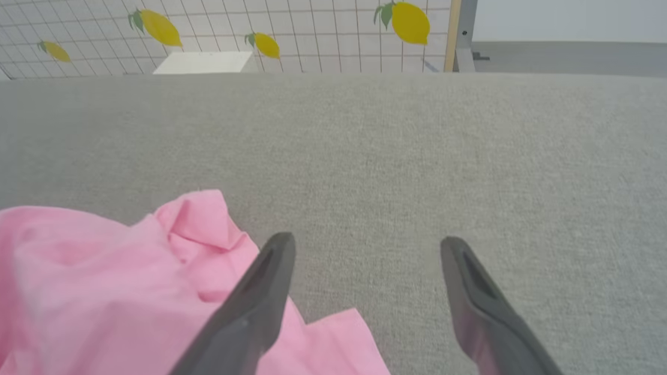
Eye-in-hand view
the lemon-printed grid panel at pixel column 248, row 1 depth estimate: 33 in
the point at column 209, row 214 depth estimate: 9 in
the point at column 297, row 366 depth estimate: 6 in
